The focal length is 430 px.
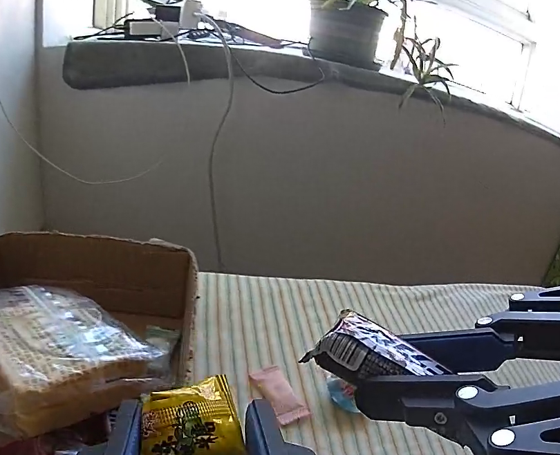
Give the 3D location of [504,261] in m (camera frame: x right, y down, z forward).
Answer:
(0.541, 0.056, 0.917)

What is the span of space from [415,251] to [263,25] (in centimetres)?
92.1

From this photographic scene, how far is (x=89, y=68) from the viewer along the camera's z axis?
0.584 meters

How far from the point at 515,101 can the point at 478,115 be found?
3.730 feet

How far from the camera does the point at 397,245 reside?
2.704 ft

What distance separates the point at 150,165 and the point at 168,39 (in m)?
0.230

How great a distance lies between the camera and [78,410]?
0.176 metres

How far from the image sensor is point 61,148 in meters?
0.626

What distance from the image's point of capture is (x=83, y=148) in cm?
63.4

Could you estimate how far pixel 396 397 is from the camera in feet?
0.477

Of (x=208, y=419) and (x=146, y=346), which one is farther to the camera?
(x=146, y=346)

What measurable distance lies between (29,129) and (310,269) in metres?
0.549

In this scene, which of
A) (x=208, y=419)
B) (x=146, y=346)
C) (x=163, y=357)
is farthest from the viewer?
(x=163, y=357)

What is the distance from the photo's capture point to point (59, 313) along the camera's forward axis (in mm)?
215

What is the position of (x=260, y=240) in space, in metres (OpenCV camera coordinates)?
(-0.035, 0.023, 0.755)

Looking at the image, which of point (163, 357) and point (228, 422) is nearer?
point (228, 422)

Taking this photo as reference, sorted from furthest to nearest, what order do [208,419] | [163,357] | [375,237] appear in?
1. [375,237]
2. [163,357]
3. [208,419]

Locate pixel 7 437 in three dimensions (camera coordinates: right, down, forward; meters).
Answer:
(-0.135, 0.103, 0.162)

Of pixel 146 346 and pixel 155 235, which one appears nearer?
pixel 146 346

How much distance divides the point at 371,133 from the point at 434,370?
607 millimetres

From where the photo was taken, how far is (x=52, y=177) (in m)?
0.643

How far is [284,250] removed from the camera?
77.4 cm

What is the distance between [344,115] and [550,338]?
0.586 metres
